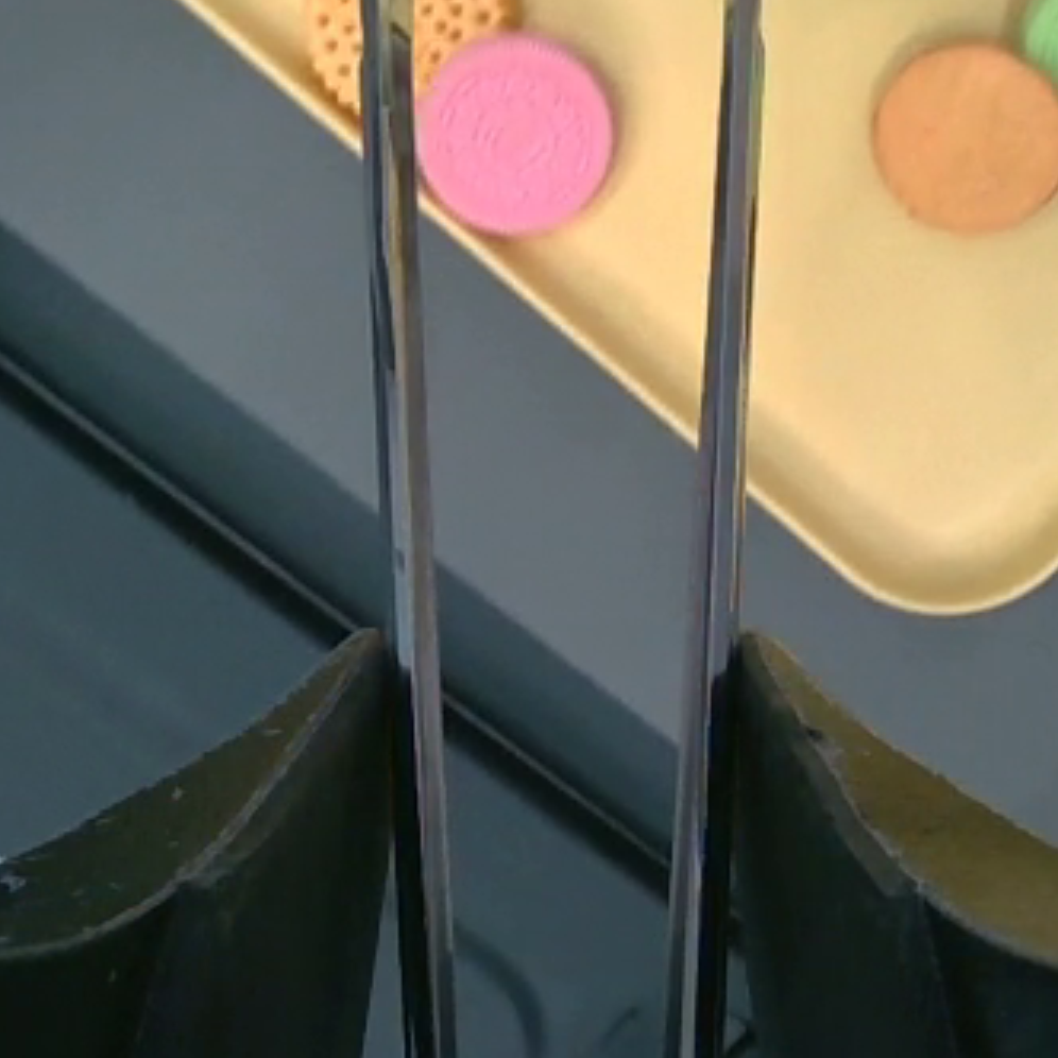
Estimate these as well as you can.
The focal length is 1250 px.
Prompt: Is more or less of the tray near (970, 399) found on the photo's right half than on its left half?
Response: more

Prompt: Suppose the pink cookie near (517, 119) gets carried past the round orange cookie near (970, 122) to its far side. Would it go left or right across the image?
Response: right

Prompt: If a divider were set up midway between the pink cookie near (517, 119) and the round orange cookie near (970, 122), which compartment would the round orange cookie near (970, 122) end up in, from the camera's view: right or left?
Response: right

